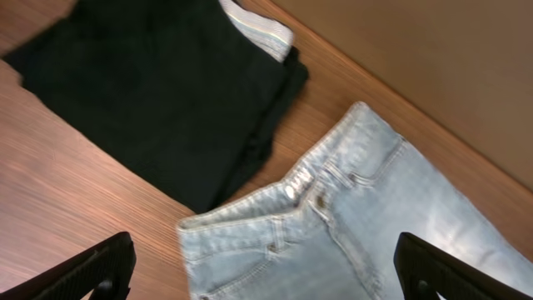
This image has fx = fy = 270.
Suppose you drive the end effector forward by 10 centimetres. Would you still come up short of the black garment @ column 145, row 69?
yes
Should the jaws be shifted right to match up with the denim @ column 296, row 242?
yes
sideways and vertical correction to aim the gripper at the black garment? Answer in a sentence.
14.7 centimetres to the left and 1.7 centimetres up should do it.
how far is the hand from the waistband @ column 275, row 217 at the finger tips
Tell me briefly.
About 22.3 centimetres from the waistband.
How far ahead of the fingertips is the denim @ column 296, row 242, measured along the gripper's pointing direction? Tell me briefly.
Approx. 17.9 centimetres.
